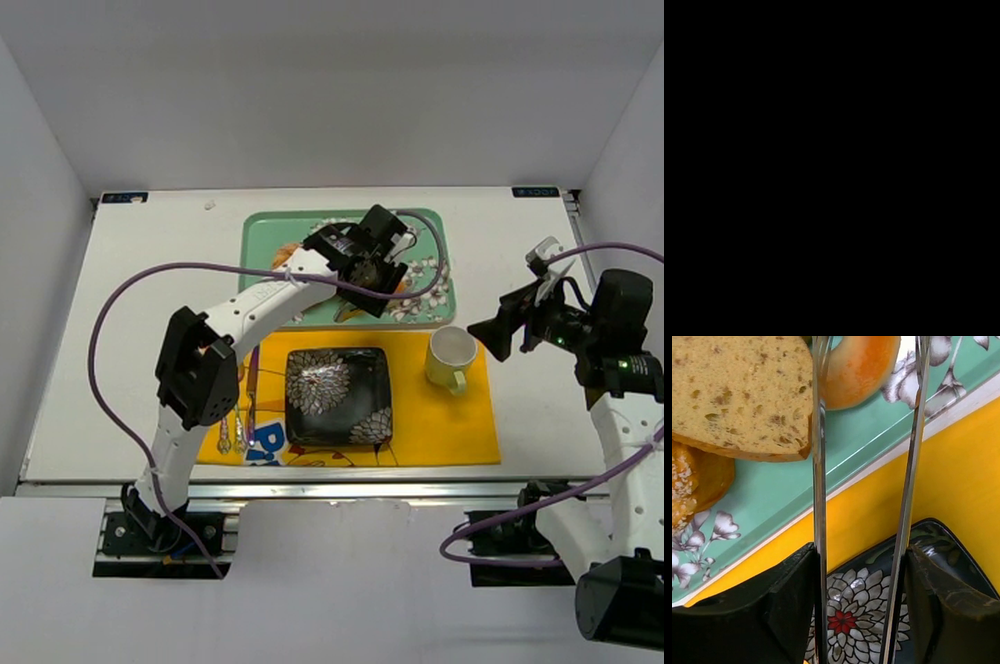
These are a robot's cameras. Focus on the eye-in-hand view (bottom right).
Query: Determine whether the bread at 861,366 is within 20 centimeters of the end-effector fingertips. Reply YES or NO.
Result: YES
